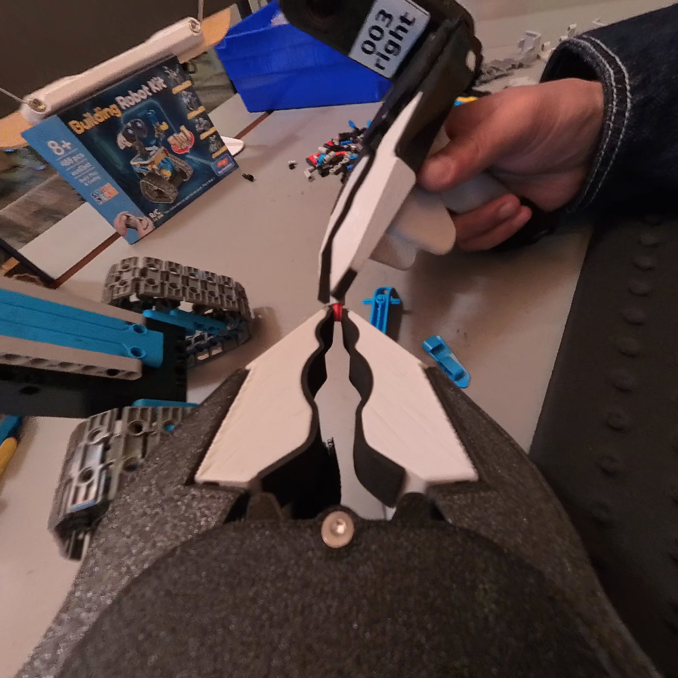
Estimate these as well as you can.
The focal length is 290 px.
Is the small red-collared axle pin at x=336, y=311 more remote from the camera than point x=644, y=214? No.
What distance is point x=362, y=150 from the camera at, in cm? 19.8 cm.
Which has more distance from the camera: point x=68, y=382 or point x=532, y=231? Point x=532, y=231.
